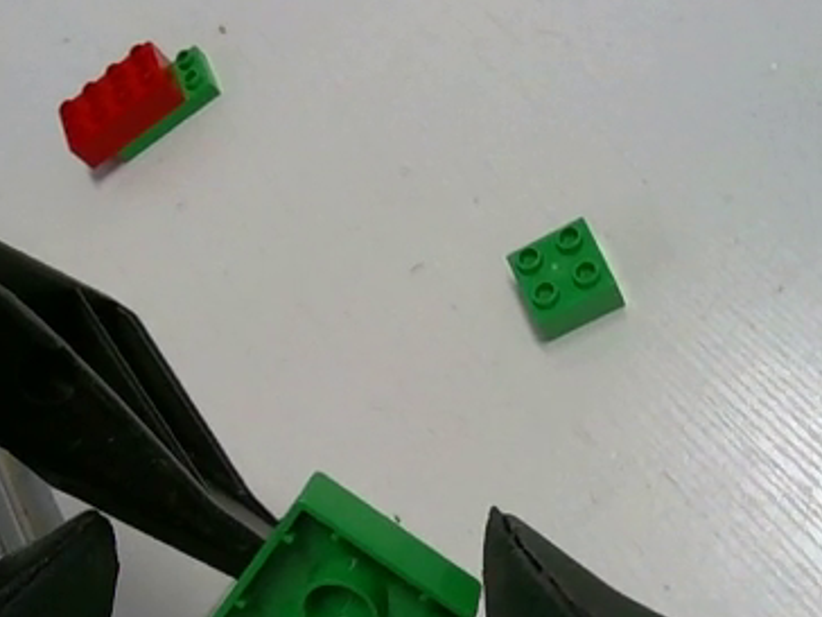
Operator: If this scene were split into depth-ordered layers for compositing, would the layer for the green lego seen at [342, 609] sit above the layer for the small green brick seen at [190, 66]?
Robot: yes
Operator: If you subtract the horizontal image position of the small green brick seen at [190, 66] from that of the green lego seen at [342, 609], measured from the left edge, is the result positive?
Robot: yes
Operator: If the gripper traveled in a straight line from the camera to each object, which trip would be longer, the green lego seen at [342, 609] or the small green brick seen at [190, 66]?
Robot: the small green brick
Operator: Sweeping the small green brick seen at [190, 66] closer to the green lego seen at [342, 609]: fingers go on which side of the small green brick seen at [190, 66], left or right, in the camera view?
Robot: left
